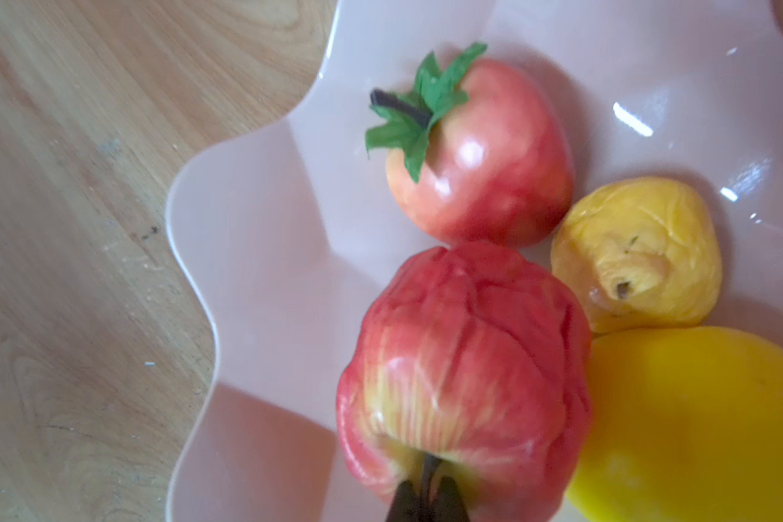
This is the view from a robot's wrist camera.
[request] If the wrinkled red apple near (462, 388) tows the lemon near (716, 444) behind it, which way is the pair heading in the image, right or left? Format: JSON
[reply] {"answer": "left"}
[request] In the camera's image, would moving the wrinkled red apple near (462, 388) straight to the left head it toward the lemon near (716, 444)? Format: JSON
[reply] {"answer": "no"}
